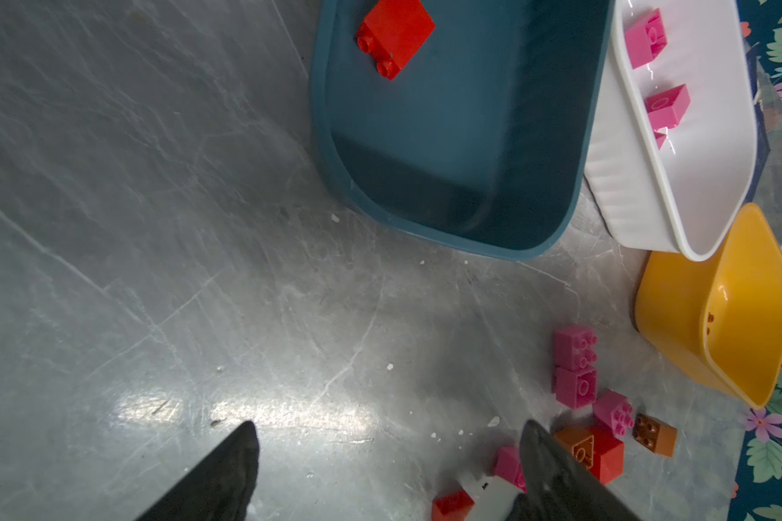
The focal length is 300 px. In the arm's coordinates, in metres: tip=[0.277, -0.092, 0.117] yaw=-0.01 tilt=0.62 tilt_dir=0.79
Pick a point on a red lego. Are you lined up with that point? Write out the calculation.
Red lego: pixel (396, 28)
Going straight down, the gripper lands at: (323, 346)
Gap right in the picture ≈ 0.039 m
Gap up in the picture ≈ 0.178 m
Picture right, in the arm's axes = (cos(yaw), sin(yaw)) = (cos(-0.01), sin(-0.01)) = (1.000, -0.010)
Picture up, in the arm's axes = (-sin(yaw), cos(yaw)) = (0.010, 1.000)
Move = gap right · picture right + gap up · picture up = 0.039 · (1.000, -0.010) + 0.178 · (0.010, 1.000) = (0.041, 0.178) m
Goal = tip + move = (0.277, -0.092) + (0.041, 0.178) = (0.318, 0.086) m
Length of the move = √(0.041² + 0.178²) = 0.183 m
Lined up (within 0.02 m)? 0.183 ≥ 0.02, so no
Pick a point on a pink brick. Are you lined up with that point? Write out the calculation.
Pink brick: pixel (576, 338)
Going straight down, the gripper lands at: (323, 346)
Gap right in the picture ≈ 0.225 m
Gap up in the picture ≈ -0.020 m (measured parallel to the ground, though from here the point appears above the landing spot)
Picture right, in the arm's axes = (cos(yaw), sin(yaw)) = (cos(-0.01), sin(-0.01)) = (1.000, -0.010)
Picture up, in the arm's axes = (-sin(yaw), cos(yaw)) = (0.010, 1.000)
Move = gap right · picture right + gap up · picture up = 0.225 · (1.000, -0.010) + (-0.020) · (0.010, 1.000) = (0.225, -0.022) m
Goal = tip + move = (0.277, -0.092) + (0.225, -0.022) = (0.502, -0.114) m
Length of the move = √(0.225² + (-0.022)²) = 0.226 m
Lined up (within 0.02 m)? 0.226 ≥ 0.02, so no
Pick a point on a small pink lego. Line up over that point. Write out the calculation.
Small pink lego: pixel (668, 104)
Going straight down, the gripper lands at: (323, 346)
Gap right in the picture ≈ 0.323 m
Gap up in the picture ≈ 0.187 m
Picture right, in the arm's axes = (cos(yaw), sin(yaw)) = (cos(-0.01), sin(-0.01)) = (1.000, -0.010)
Picture up, in the arm's axes = (-sin(yaw), cos(yaw)) = (0.010, 1.000)
Move = gap right · picture right + gap up · picture up = 0.323 · (1.000, -0.010) + 0.187 · (0.010, 1.000) = (0.325, 0.184) m
Goal = tip + move = (0.277, -0.092) + (0.325, 0.184) = (0.602, 0.092) m
Length of the move = √(0.325² + 0.184²) = 0.373 m
Already lined up (within 0.02 m)? 0.373 ≥ 0.02, so no
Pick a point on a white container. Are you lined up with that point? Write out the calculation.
White container: pixel (647, 205)
Going straight down, the gripper lands at: (323, 346)
Gap right in the picture ≈ 0.259 m
Gap up in the picture ≈ 0.091 m
Picture right, in the arm's axes = (cos(yaw), sin(yaw)) = (cos(-0.01), sin(-0.01)) = (1.000, -0.010)
Picture up, in the arm's axes = (-sin(yaw), cos(yaw)) = (0.010, 1.000)
Move = gap right · picture right + gap up · picture up = 0.259 · (1.000, -0.010) + 0.091 · (0.010, 1.000) = (0.260, 0.088) m
Goal = tip + move = (0.277, -0.092) + (0.260, 0.088) = (0.537, -0.004) m
Length of the move = √(0.260² + 0.088²) = 0.274 m
Lined up (within 0.02 m)? 0.274 ≥ 0.02, so no
